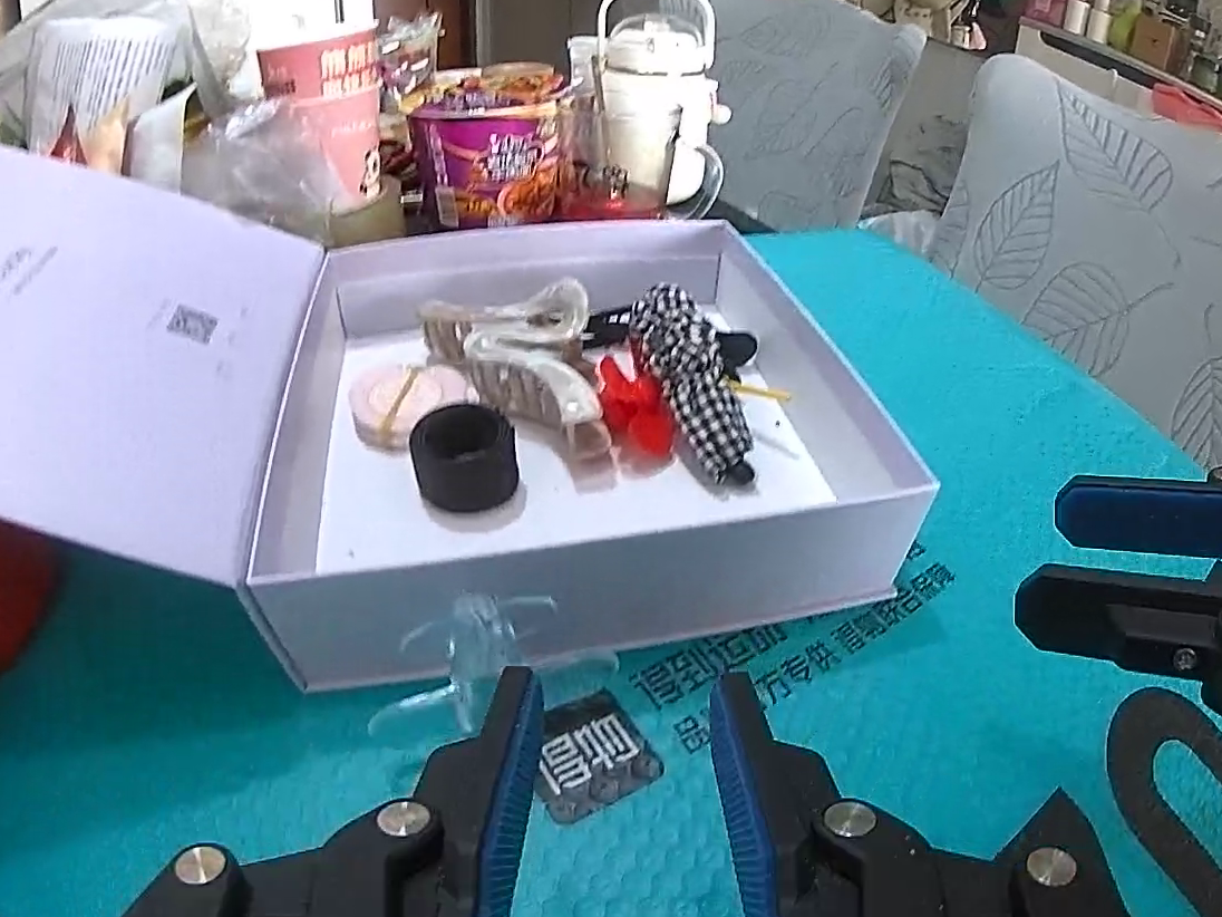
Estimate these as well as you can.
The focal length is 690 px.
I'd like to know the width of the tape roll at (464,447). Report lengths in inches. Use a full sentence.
Width-wise, the tape roll at (464,447) comes in at 1.6 inches.
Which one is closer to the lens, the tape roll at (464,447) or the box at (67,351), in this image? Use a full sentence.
Looking at the tape roll at (464,447) and the box at (67,351), what sits nearer the lens is the box.
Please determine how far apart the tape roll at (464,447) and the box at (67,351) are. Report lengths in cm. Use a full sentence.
The actual distance between the tape roll at (464,447) and the box at (67,351) is close to 16.3 centimetres.
